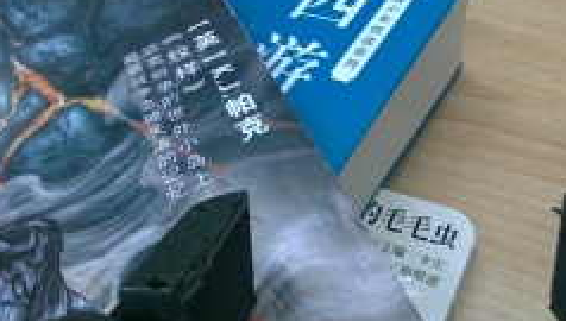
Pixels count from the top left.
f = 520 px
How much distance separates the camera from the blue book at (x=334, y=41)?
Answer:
I'd estimate 16.0 cm.
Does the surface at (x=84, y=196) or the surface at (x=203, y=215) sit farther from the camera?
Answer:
The surface at (x=84, y=196), I'd say.
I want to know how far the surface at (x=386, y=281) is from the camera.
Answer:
Roughly 8.9 cm from the viewpoint.
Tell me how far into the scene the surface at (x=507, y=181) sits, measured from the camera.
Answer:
16.4 cm, roughly.
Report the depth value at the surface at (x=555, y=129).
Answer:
It's about 17.1 cm away.
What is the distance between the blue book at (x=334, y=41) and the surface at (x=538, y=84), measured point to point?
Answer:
Looks like 8.4 cm.
